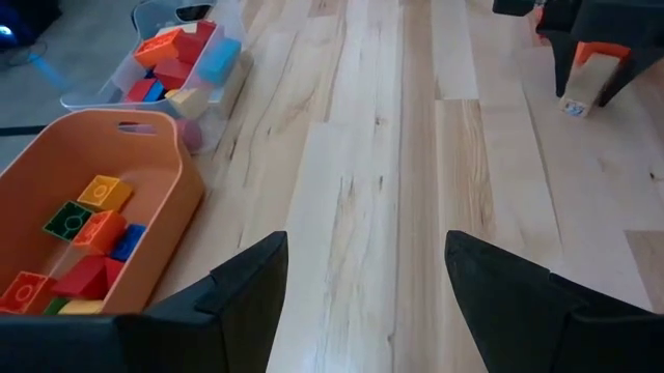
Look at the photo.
Prompt: What's the depth to the orange bowl at <145, 181>?
Response: 13.8 inches

Prompt: State whether the orange bowl at <145, 181> appears left or right of the gripper.
Response: left

